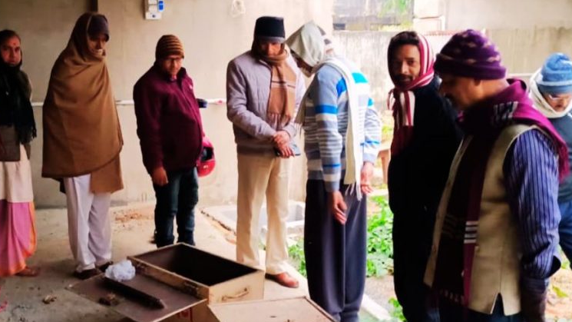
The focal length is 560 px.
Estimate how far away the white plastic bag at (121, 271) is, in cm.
301.0
